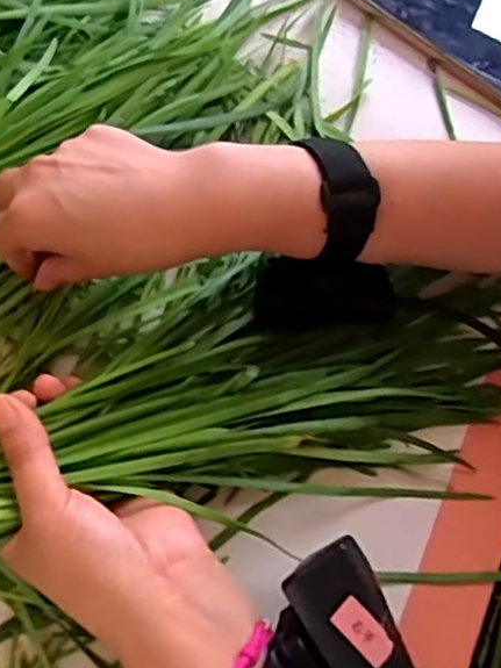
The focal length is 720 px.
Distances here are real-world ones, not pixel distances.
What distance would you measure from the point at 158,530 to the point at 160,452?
3.5 centimetres

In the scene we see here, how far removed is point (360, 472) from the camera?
36.7 centimetres

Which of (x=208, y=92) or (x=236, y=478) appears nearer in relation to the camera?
(x=236, y=478)

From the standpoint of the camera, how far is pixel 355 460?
1.179 ft

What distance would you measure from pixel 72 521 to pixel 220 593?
6.4cm

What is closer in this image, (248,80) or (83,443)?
(83,443)

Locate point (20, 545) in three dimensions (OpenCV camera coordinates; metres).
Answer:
(-0.094, 0.085, 0.308)

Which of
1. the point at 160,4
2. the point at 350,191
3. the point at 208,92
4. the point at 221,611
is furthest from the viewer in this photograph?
the point at 160,4

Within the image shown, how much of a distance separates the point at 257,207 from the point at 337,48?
0.207 meters

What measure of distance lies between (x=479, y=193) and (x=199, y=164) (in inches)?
5.26

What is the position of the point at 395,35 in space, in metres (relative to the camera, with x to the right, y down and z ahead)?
(0.098, -0.202, 0.466)

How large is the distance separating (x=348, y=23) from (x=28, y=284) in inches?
10.83

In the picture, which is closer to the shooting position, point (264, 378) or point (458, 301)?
point (264, 378)

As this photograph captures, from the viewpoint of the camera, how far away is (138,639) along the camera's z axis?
282mm

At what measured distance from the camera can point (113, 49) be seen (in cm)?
44.0

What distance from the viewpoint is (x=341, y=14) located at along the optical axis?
47.6 centimetres

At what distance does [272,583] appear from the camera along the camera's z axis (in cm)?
34.8

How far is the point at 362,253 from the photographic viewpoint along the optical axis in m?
0.347

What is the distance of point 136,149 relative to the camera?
1.096ft

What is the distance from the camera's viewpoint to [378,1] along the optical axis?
46.6cm

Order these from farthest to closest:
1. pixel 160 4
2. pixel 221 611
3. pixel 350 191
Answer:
pixel 160 4 > pixel 350 191 > pixel 221 611

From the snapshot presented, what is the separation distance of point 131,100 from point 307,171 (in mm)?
154

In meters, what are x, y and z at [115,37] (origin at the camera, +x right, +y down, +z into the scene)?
(-0.087, -0.191, 0.447)
